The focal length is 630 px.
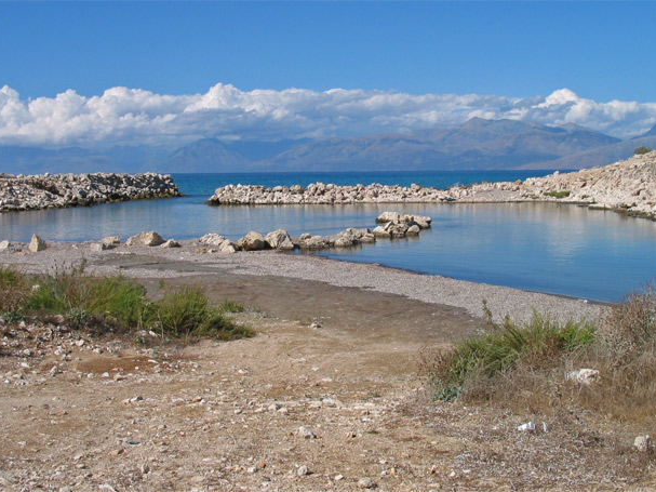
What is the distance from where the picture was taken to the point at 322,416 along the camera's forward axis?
20.5 feet

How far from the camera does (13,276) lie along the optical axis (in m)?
11.8

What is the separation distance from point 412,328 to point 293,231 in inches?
925

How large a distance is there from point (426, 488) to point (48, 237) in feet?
103

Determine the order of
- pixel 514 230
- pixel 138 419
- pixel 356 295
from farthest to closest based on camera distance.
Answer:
1. pixel 514 230
2. pixel 356 295
3. pixel 138 419

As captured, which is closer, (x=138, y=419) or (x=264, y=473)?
(x=264, y=473)

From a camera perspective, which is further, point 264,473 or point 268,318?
point 268,318

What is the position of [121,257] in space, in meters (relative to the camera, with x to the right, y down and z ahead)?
(-7.29, 0.42, 22.70)

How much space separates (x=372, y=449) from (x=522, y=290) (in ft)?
40.8

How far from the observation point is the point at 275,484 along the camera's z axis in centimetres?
462

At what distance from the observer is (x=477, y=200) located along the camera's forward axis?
58.5 metres

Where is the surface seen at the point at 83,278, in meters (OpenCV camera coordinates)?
(-4.00, 0.53, 10.55)

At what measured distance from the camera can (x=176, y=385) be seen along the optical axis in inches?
297

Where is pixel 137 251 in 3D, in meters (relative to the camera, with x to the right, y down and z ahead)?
(-7.26, 0.21, 24.51)

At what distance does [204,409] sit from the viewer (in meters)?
6.52

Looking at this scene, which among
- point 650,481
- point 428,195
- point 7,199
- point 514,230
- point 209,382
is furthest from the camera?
point 428,195

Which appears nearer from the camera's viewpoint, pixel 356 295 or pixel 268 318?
pixel 268 318

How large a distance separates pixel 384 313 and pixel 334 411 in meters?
6.70

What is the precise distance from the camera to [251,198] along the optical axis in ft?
208

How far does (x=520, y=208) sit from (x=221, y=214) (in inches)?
936

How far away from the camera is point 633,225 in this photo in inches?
1369

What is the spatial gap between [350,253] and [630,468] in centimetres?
2142

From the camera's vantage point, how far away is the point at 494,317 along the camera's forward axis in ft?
40.8
